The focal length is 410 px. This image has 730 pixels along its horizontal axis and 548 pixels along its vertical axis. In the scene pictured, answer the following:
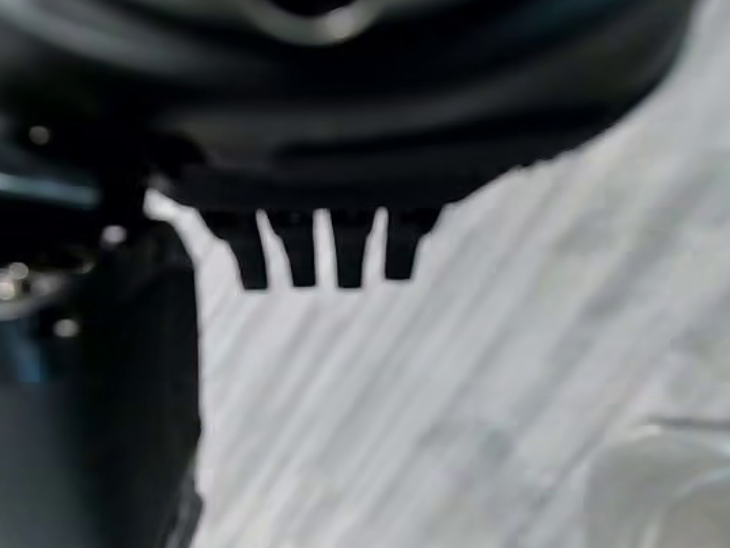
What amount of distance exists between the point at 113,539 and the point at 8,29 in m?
0.087

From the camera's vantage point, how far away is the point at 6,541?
0.071 metres

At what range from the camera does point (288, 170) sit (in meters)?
0.066

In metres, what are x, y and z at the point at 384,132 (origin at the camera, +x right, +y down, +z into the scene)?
(0.003, -0.021, 0.062)

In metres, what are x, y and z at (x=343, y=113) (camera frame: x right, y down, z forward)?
(-0.003, -0.022, 0.057)

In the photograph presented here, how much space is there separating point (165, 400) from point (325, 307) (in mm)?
787

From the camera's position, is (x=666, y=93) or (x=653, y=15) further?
(x=666, y=93)

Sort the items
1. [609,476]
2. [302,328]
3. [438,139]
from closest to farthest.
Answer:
[438,139]
[609,476]
[302,328]

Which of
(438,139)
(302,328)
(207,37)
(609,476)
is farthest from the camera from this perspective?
(302,328)

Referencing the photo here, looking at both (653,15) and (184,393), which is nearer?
(653,15)

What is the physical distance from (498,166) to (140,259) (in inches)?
2.63

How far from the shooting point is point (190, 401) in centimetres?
9.7

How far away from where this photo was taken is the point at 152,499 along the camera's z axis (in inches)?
3.36

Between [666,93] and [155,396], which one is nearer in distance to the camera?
[155,396]

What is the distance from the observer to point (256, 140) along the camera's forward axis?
0.194 feet

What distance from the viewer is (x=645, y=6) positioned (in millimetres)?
47

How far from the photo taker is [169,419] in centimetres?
8.7

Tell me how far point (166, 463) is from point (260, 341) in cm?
87.9

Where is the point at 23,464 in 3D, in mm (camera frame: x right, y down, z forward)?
(-58, 32, 66)

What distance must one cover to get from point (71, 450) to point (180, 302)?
0.109ft

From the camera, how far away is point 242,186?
71 mm

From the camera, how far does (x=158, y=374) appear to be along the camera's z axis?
3.20 inches

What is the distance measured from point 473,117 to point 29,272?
0.255 feet
